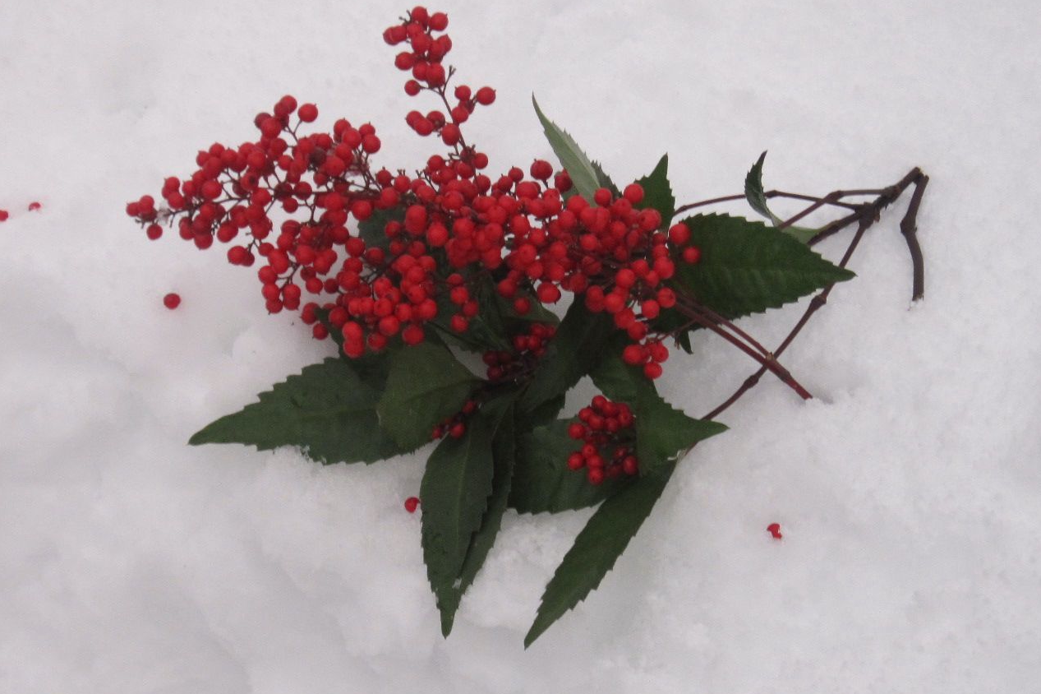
In the real scene, the dark green leaf @ (489,519) and the green leaf @ (456,501) are separated by 14 mm, point to point.
Seen from the camera, the spot at (393,192) lies at a depth of 436 mm.
The nandina sprig @ (489,308) has a depth from the camera of 475 mm.
